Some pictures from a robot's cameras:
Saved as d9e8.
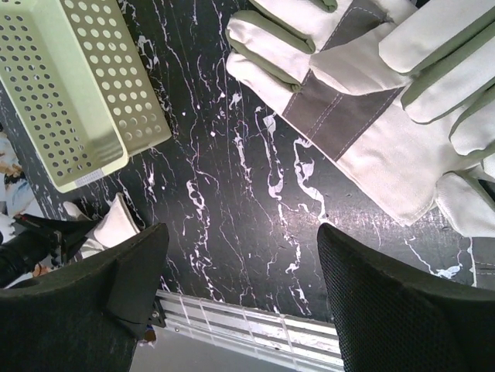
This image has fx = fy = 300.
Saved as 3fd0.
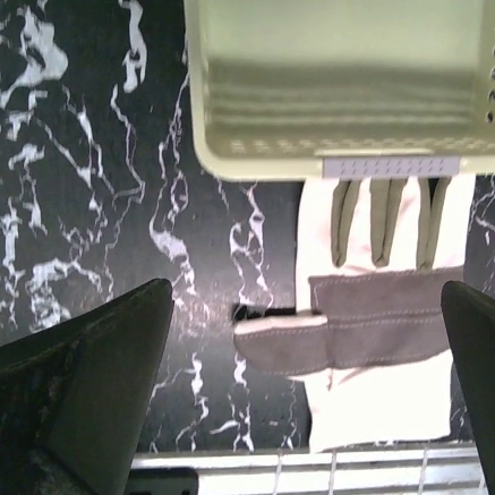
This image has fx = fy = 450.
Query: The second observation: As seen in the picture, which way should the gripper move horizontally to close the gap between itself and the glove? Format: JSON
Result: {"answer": "right"}
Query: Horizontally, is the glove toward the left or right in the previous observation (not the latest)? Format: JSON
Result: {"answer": "right"}
